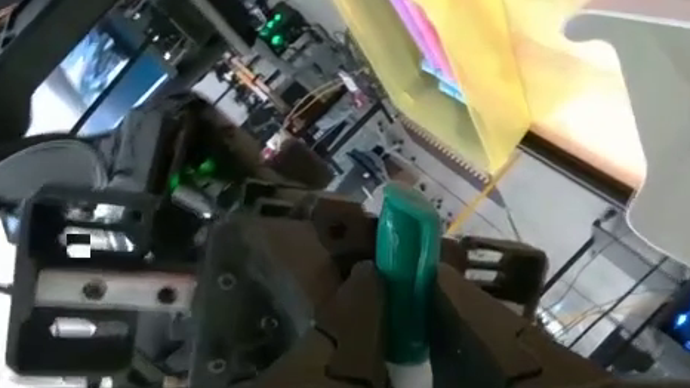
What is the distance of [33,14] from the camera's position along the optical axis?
1.307ft

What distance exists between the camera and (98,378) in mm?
155

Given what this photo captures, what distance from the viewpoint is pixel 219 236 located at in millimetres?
139

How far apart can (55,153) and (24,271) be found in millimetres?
215

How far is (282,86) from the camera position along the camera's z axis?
4837mm

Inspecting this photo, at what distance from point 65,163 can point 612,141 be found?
432mm

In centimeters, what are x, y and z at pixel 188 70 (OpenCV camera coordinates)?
(-30.4, -24.0, 93.9)

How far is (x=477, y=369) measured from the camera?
0.234 ft

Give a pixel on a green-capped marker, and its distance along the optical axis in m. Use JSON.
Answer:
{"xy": [404, 274], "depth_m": 0.092}

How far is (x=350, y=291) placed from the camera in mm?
90

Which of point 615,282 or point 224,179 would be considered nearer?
point 224,179

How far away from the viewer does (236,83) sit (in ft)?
16.98

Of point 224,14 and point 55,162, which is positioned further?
point 224,14

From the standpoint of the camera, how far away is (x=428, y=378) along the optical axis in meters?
0.10

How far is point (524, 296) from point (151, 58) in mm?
891

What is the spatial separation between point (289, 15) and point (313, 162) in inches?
194.47

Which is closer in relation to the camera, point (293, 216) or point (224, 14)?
point (293, 216)

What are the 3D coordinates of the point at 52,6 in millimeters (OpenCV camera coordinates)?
(-241, -155, 398)
